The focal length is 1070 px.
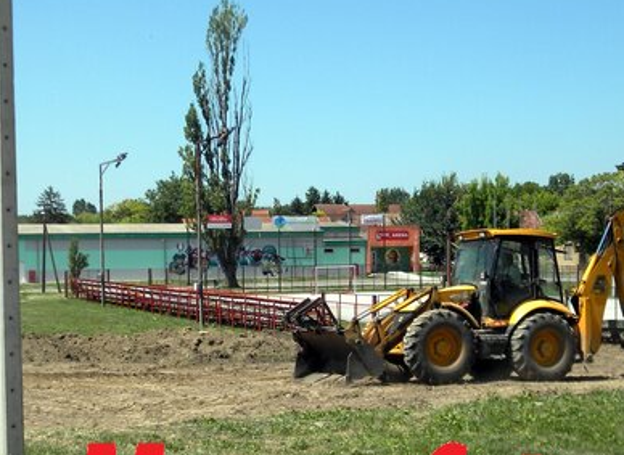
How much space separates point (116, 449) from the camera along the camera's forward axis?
10355 mm

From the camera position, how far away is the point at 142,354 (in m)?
24.7

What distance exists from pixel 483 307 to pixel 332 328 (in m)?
2.57

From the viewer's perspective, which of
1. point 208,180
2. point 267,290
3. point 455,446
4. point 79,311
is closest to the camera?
point 455,446

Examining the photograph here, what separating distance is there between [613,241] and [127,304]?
25970 millimetres

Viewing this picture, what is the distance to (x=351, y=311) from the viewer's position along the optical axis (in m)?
40.7

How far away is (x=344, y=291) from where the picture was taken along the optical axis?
59028 millimetres

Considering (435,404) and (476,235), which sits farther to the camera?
(476,235)

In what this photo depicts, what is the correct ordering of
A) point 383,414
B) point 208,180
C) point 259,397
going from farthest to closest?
point 208,180
point 259,397
point 383,414

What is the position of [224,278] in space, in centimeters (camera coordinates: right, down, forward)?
(-634, 373, 7721)

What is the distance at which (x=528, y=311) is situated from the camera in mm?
17959

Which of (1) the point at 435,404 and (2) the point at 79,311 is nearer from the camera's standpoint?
(1) the point at 435,404

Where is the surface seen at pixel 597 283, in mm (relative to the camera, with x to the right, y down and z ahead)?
(4963, 985, 18865)

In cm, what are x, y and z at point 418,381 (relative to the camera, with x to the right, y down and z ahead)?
(172, 249, 1730)

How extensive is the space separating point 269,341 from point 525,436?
48.6ft

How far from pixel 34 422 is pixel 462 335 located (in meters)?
7.16

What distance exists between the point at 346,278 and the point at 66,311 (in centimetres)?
3979

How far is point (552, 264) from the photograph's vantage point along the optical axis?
731 inches

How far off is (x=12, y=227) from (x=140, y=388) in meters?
9.65

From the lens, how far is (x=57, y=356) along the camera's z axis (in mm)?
24034

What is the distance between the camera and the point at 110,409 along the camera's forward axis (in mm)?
14862

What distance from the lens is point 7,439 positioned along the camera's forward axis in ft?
28.5

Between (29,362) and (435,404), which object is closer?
(435,404)
